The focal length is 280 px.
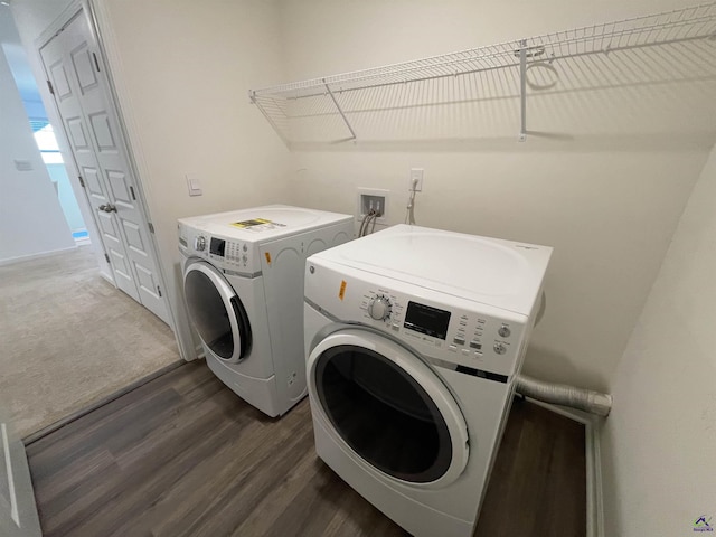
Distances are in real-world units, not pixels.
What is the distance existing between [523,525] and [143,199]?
221cm

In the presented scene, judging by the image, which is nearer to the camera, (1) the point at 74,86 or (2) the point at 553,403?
(2) the point at 553,403

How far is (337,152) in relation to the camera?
1.78 m

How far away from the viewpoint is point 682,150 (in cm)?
94

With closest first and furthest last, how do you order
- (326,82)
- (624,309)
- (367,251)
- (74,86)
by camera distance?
1. (367,251)
2. (624,309)
3. (326,82)
4. (74,86)

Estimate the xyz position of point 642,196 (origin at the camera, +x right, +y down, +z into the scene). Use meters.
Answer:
(1.04, -0.26, 1.02)

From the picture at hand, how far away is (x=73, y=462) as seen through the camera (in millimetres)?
1228

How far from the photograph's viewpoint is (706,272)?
76 centimetres

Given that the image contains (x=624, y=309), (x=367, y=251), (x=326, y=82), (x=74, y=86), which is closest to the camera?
(x=367, y=251)

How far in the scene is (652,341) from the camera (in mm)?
958

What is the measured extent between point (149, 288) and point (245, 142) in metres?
1.37

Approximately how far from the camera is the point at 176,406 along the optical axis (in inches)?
59.1

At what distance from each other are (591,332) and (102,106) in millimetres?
2802

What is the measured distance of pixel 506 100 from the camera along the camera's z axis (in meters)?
1.17

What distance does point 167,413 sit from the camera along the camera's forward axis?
4.80ft

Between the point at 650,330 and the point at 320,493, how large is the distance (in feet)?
4.52

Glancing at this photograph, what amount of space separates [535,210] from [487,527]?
4.10 feet

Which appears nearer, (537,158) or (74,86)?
(537,158)

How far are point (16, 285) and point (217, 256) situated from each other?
3350 millimetres

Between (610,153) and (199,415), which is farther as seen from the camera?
(199,415)

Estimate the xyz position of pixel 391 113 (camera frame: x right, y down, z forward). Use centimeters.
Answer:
(18, -83, 150)

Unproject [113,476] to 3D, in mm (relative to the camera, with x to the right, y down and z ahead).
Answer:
(-1031, 875, 1178)

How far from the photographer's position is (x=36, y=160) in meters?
3.39
